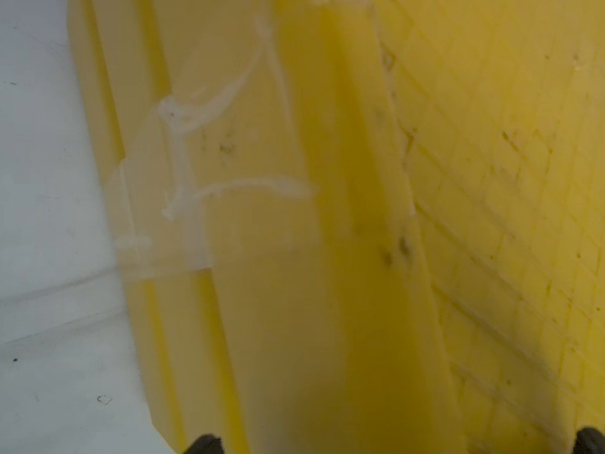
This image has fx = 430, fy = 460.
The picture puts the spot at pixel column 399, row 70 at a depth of 7.7 centimetres.
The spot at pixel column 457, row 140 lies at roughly 8.4 centimetres from the camera.
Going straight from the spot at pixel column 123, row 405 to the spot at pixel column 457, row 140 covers 23.1 centimetres.
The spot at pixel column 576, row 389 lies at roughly 9.9 centimetres from the camera.
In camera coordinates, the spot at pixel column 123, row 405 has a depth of 25.3 centimetres.
